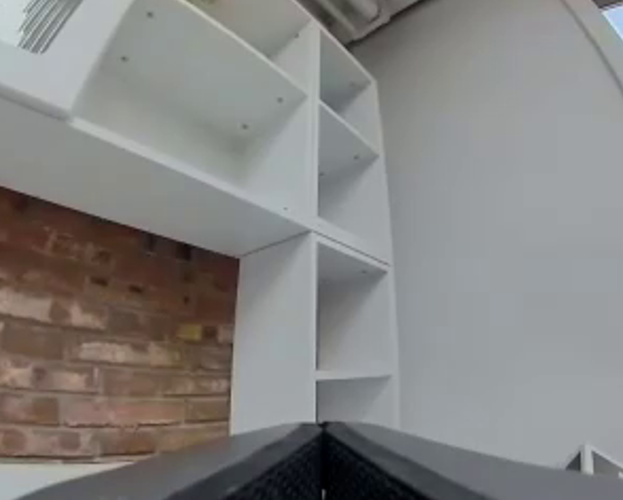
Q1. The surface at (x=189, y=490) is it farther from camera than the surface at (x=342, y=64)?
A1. No.

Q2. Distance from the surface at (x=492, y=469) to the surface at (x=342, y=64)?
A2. 1089 mm.

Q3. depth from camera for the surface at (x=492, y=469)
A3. 65 mm.

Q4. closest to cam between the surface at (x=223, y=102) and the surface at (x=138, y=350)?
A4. The surface at (x=138, y=350).

